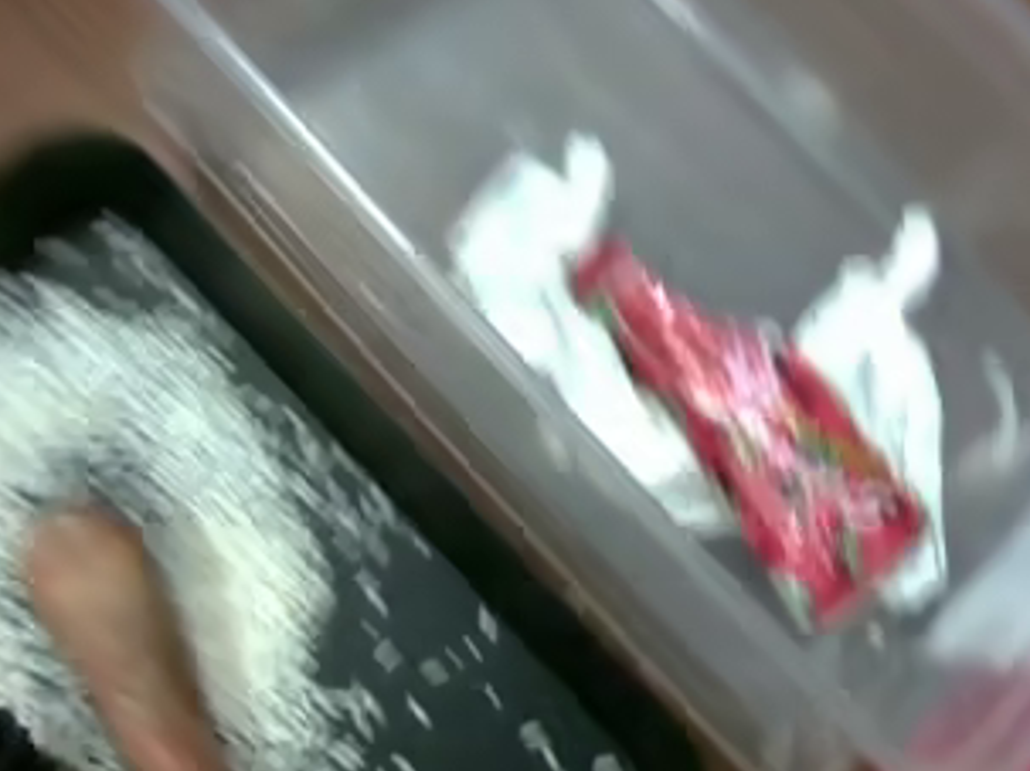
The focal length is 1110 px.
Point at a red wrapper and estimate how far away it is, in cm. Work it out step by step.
Location: (831, 514)
Endpoints: (659, 280), (876, 584)
Apparent size = √((876 − 659)² + (584 − 280)²) = 374 px
Real size ≈ 11.8 cm
Distance from the camera = focal length × real size / apparent size = 1110 × 11.8 / 374 = 35.0 cm
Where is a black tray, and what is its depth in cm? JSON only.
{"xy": [83, 178], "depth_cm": 33.2}
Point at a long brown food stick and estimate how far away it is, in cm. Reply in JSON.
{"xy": [96, 596], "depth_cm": 28.3}
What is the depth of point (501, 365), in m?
0.258
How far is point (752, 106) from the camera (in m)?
0.406
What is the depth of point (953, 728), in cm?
27.9
